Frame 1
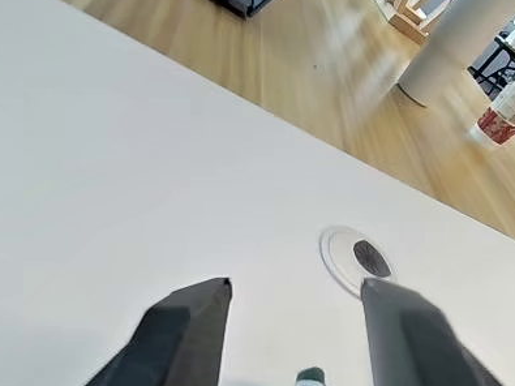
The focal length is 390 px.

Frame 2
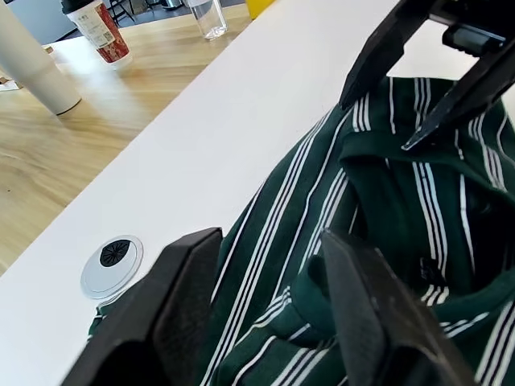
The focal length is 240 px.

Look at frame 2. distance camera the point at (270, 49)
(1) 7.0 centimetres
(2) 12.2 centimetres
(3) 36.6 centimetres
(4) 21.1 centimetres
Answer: (3)
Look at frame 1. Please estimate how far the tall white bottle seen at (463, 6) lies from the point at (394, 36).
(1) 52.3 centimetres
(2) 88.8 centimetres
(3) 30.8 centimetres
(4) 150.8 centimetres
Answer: (3)
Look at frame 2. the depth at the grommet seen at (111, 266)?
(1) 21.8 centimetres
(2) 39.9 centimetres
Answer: (1)
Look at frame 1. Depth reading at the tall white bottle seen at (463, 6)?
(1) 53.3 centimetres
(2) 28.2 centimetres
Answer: (1)
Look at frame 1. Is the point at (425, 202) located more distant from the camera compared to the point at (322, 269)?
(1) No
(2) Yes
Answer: (2)
